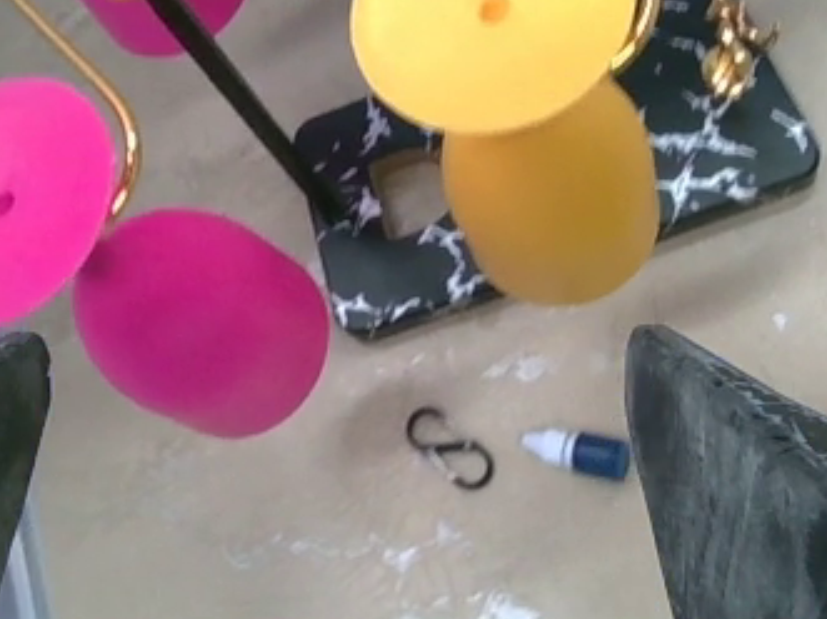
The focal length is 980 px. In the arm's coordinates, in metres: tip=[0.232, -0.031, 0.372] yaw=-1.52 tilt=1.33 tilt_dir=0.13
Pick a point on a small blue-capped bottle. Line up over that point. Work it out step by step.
Small blue-capped bottle: pixel (588, 453)
Spot straight below the gripper: (576, 581)
Gap right in the image ≈ 0.013 m
Gap up in the image ≈ 0.055 m
Image right, in the arm's axes = (cos(yaw), sin(yaw)) = (cos(-1.52), sin(-1.52)) = (0.051, -0.999)
Image up, in the arm's axes = (-sin(yaw), cos(yaw)) = (0.999, 0.051)
Move = gap right · image right + gap up · image up = 0.013 · (0.051, -0.999) + 0.055 · (0.999, 0.051) = (0.056, -0.010) m
Goal = tip + move = (0.232, -0.031) + (0.056, -0.010) = (0.288, -0.041) m
Distance to move = √(0.056² + (-0.010)²) = 0.057 m
Already lined up (within 0.02 m)? 0.057 ≥ 0.02, so no
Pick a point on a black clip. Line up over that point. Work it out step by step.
Black clip: pixel (455, 445)
Spot straight below the gripper: (576, 581)
Gap right in the image ≈ -0.054 m
Gap up in the image ≈ 0.066 m
Image right, in the arm's axes = (cos(yaw), sin(yaw)) = (cos(-1.52), sin(-1.52)) = (0.051, -0.999)
Image up, in the arm's axes = (-sin(yaw), cos(yaw)) = (0.999, 0.051)
Move = gap right · image right + gap up · image up = -0.054 · (0.051, -0.999) + 0.066 · (0.999, 0.051) = (0.063, 0.057) m
Goal = tip + move = (0.232, -0.031) + (0.063, 0.057) = (0.295, 0.026) m
Distance to move = √(0.063² + 0.057²) = 0.085 m
Already lined up (within 0.02 m)? 0.085 ≥ 0.02, so no
